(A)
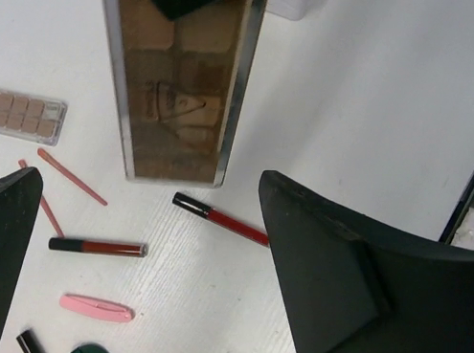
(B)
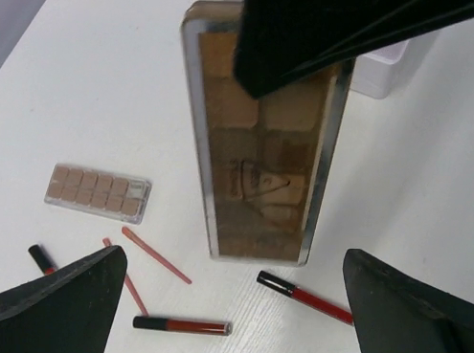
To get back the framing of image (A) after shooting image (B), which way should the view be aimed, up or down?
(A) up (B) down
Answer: B
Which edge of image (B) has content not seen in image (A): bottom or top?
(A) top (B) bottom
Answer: A
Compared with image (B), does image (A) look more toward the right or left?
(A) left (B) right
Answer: B
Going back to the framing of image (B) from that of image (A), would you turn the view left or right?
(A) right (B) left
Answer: B
